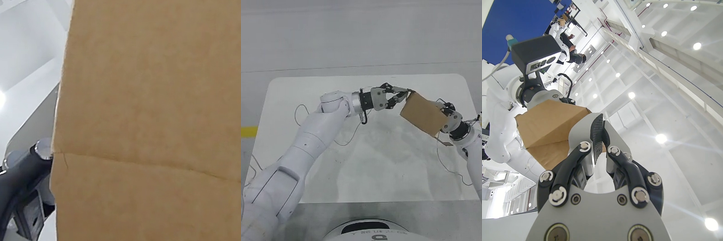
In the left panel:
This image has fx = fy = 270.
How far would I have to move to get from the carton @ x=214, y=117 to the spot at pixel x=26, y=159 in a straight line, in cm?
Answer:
approximately 5.6 centimeters
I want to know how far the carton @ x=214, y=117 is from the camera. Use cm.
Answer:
approximately 6.6 centimeters
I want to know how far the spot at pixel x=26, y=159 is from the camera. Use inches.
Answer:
approximately 3.3 inches
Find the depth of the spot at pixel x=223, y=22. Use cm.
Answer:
approximately 7.4 centimeters
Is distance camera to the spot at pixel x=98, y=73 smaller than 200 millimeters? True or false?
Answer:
true
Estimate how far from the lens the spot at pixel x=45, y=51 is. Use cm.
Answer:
approximately 399.9 centimeters
